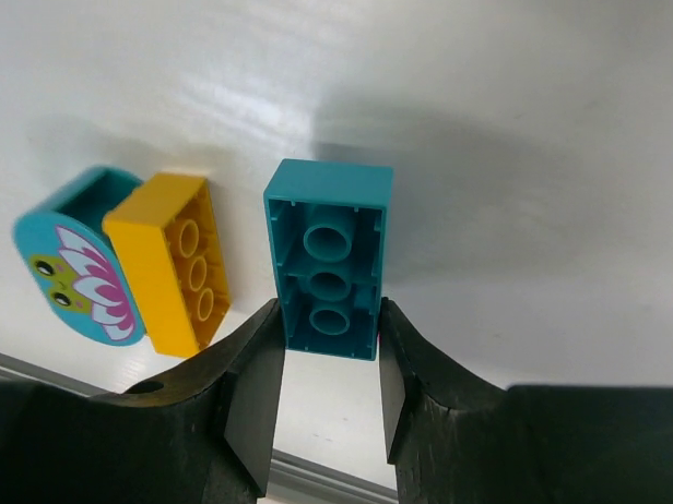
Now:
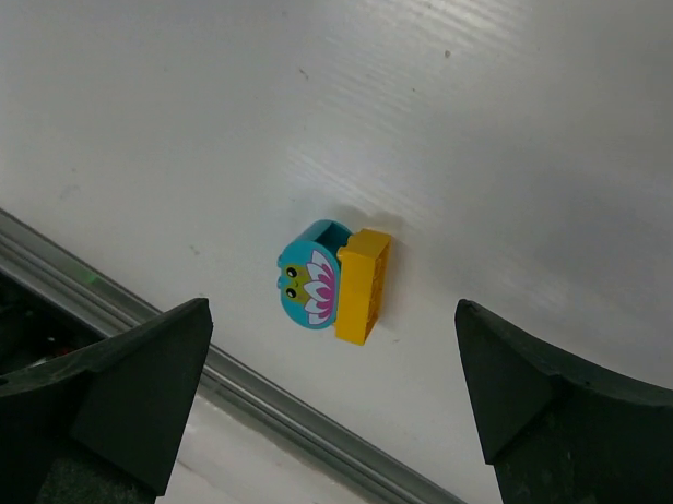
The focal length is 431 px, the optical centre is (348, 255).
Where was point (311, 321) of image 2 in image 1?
[113, 336]
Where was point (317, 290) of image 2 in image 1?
[97, 290]
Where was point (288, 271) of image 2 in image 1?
[39, 266]
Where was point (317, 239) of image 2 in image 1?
[63, 207]
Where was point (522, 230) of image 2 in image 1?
[411, 136]
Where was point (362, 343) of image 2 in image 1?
hidden
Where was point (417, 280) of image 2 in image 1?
[268, 243]
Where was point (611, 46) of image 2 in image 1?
out of view
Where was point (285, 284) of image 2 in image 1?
[46, 287]
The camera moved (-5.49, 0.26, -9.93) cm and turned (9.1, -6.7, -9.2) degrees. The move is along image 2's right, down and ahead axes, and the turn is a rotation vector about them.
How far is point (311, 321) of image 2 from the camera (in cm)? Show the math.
In image 1: (113, 336)
Lens distortion: small
Corrected for the turn = (113, 336) rotated by (-9.1, 6.7, 9.2) degrees = (153, 368)
Disparity in x = 153 - 311 = -158 px
Pixels from centre = 153 - 348 = -195 px
Depth = (focal length * move right - pixels from centre * move ahead) / disparity = (431 * (-5.49) - (-195) * (-9.93)) / (-158) = (-2366.19 - 1936.35) / (-158) = -4302.54 / (-158) = 27.2 cm
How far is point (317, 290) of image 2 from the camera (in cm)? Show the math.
In image 1: (97, 290)
Lens distortion: small
Corrected for the turn = (97, 290) rotated by (-9.1, 6.7, 9.2) degrees = (149, 320)
Disparity in x = 149 - 317 = -168 px
Pixels from centre = 149 - 348 = -199 px
Depth = (focal length * move right - pixels from centre * move ahead) / disparity = (431 * (-5.49) - (-199) * (-9.93)) / (-168) = (-2366.19 - 1976.07) / (-168) = -4342.26 / (-168) = 25.8 cm
